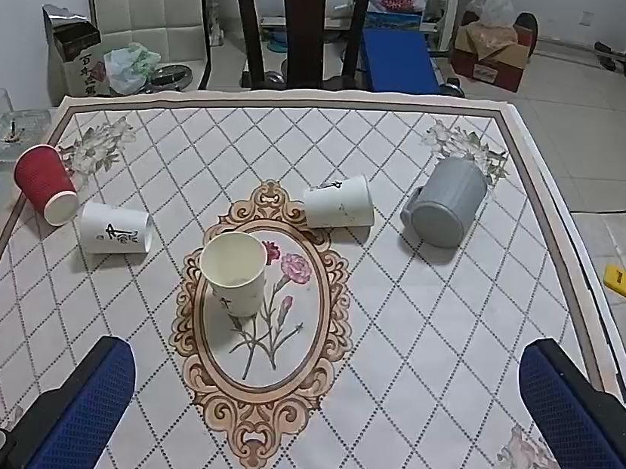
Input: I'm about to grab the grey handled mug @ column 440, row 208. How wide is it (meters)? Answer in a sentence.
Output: From the image, the width of the grey handled mug @ column 440, row 208 is estimated at 0.081 m.
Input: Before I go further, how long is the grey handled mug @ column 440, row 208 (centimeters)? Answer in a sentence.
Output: Measured end to end, the grey handled mug @ column 440, row 208 is approximately 12.9 cm.
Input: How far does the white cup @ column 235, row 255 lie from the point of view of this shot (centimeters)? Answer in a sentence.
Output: The white cup @ column 235, row 255 is at a depth of 51.0 cm.
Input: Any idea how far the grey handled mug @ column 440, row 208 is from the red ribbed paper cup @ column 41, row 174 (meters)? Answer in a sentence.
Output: In the real scene, the grey handled mug @ column 440, row 208 and the red ribbed paper cup @ column 41, row 174 are separated by 0.568 m, point to point.
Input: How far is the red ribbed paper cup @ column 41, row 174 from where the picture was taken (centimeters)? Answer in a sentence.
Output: The camera is separated from the red ribbed paper cup @ column 41, row 174 by 59.6 cm.
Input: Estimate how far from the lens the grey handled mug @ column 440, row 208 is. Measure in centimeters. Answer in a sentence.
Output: The grey handled mug @ column 440, row 208 is at a depth of 57.8 cm.
